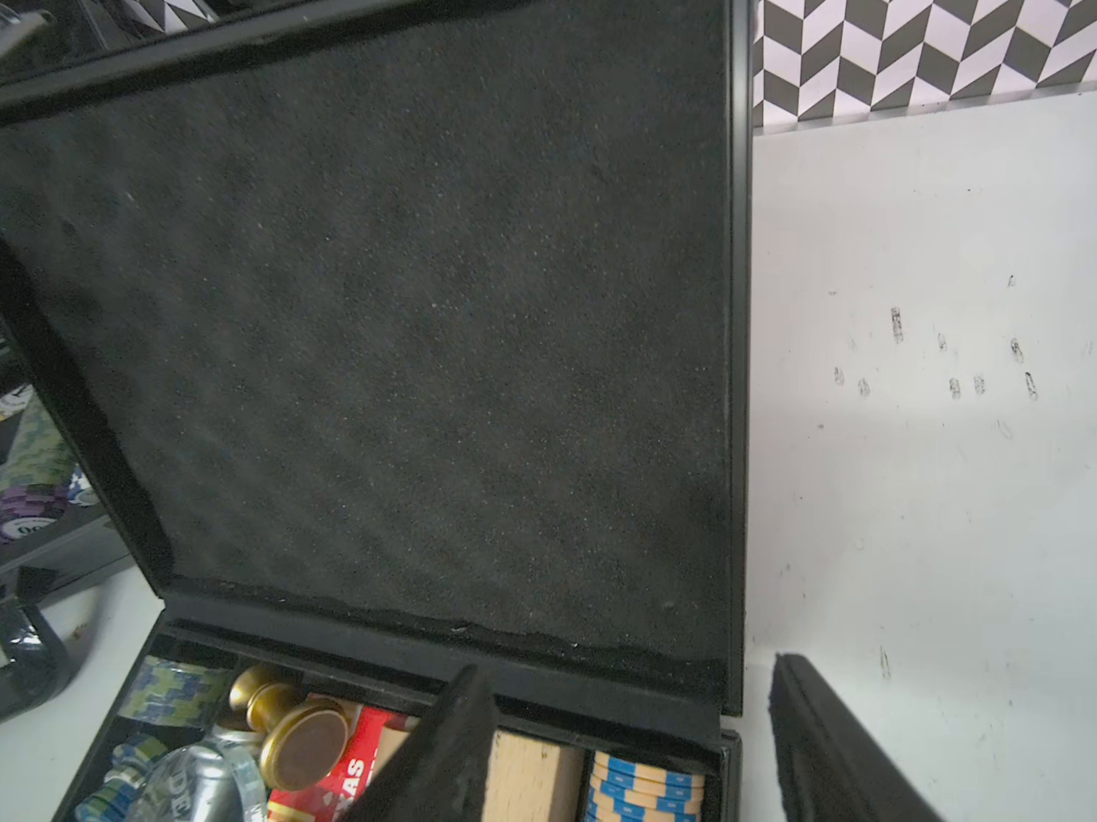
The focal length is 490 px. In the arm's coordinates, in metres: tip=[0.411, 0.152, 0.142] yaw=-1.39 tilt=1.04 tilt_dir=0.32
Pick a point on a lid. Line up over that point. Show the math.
Lid: pixel (364, 265)
Spot straight below the gripper: (654, 704)
Error right in the picture ≈ -0.064 m
Error up in the picture ≈ 0.100 m
Picture right, in the arm's axes = (cos(yaw), sin(yaw)) = (cos(-1.39), sin(-1.39)) = (0.180, -0.984)
Picture up, in the arm's axes = (-sin(yaw), cos(yaw)) = (0.984, 0.180)
Move = error right × picture right + error up × picture up = -0.064 × (0.180, -0.984) + 0.100 × (0.984, 0.180) = (0.087, 0.081) m
Goal = tip + move = (0.411, 0.152) + (0.087, 0.081) = (0.498, 0.233) m
Length of the move = √(0.087² + 0.081²) = 0.119 m
Already lined up (within 0.02 m)? 0.119 ≥ 0.02, so no
